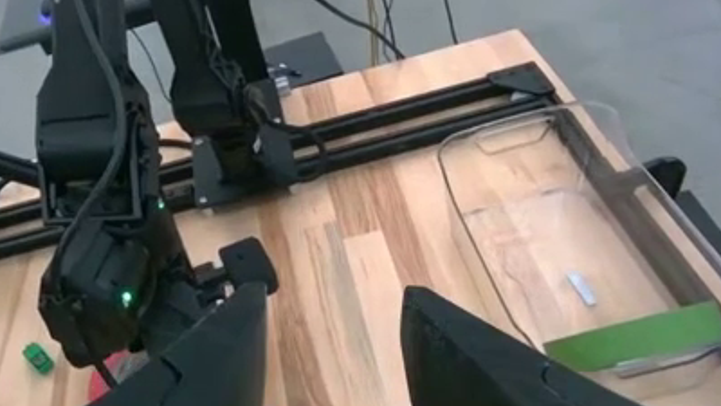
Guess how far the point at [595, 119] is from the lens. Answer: 68.3 cm
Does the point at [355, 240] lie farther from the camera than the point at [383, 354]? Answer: yes
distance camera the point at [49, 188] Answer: 37.6 cm
